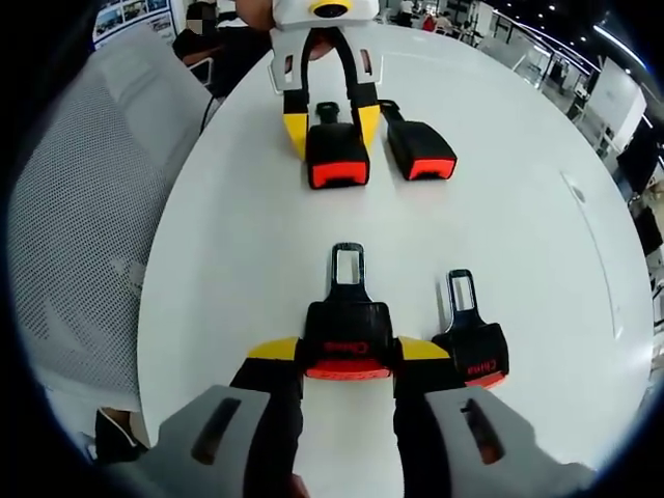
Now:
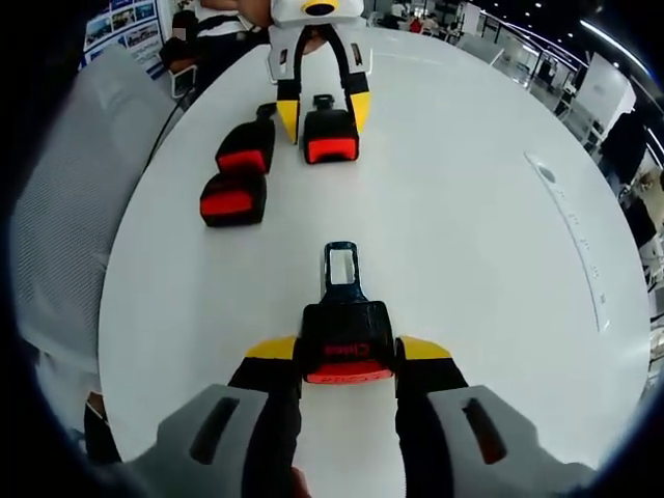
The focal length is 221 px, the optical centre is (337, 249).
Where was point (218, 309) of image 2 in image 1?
hidden
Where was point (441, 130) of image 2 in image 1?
[497, 149]
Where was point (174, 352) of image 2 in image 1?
hidden
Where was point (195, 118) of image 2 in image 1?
[240, 109]
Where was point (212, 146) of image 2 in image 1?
[276, 144]
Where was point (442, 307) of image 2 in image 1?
[518, 321]
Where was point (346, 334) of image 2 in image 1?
moved
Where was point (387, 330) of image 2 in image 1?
on the gripper
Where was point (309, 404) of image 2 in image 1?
hidden
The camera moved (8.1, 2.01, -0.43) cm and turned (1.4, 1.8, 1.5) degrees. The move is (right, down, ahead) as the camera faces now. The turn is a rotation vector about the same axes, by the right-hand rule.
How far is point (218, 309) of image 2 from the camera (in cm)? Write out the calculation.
Match in image 1: hidden, so can't triangulate
Estimated depth: about 13.8 cm
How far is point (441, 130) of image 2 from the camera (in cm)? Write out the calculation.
Match in image 1: (497, 149)
Lens distortion: too large to triangulate
Estimated depth: about 25.9 cm
